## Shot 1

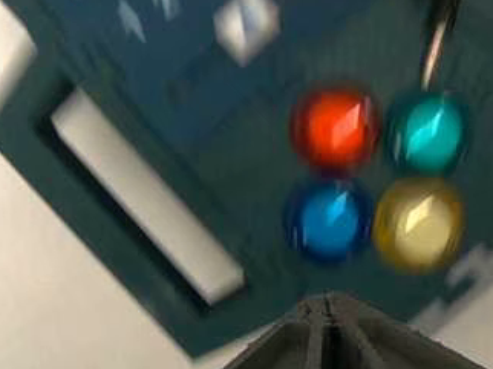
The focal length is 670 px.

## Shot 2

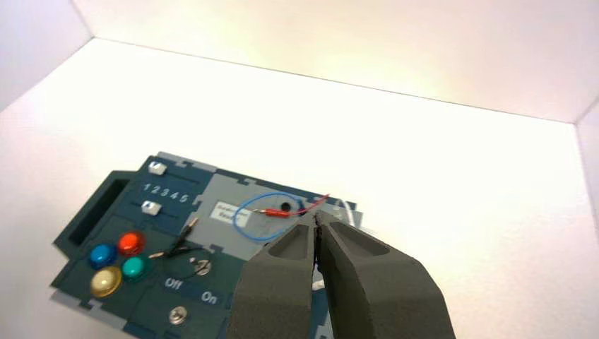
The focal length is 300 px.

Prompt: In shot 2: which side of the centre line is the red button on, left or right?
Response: left

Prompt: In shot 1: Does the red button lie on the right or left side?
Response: right

